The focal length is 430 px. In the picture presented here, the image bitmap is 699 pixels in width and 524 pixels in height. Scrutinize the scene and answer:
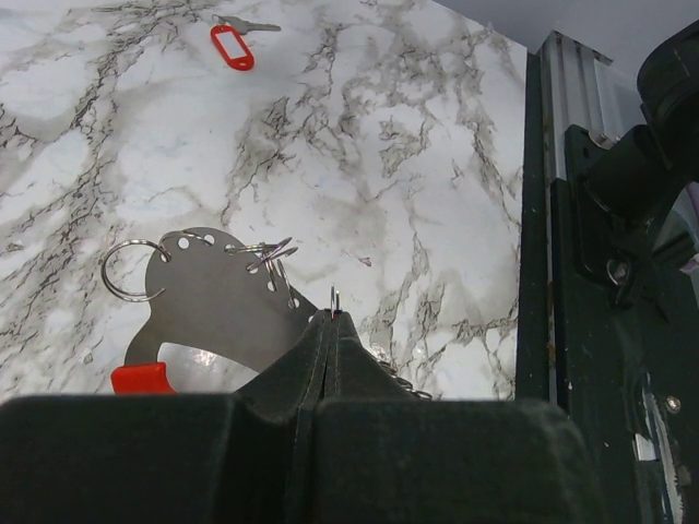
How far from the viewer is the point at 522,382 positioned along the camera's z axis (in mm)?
258

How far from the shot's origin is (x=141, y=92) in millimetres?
285

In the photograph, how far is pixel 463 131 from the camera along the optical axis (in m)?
0.381

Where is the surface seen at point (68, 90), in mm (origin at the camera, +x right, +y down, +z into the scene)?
(-179, -112, 266)

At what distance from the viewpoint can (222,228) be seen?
9.75 inches

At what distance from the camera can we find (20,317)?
18.9cm

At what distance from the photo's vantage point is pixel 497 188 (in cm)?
35.2

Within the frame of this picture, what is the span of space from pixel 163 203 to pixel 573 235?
30.7 centimetres

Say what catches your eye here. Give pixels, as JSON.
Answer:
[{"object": "keyring", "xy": [104, 272]}]

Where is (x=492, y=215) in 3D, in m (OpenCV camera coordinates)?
(0.108, -0.040, 0.330)

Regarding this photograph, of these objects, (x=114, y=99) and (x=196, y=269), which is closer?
(x=196, y=269)

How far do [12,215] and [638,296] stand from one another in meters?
0.406

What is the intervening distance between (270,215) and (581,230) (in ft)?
0.814

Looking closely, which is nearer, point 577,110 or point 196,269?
point 196,269

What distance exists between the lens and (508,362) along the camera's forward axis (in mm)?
260

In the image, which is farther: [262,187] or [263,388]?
[262,187]

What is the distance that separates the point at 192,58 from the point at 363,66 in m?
0.149

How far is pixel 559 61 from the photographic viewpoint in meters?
0.539
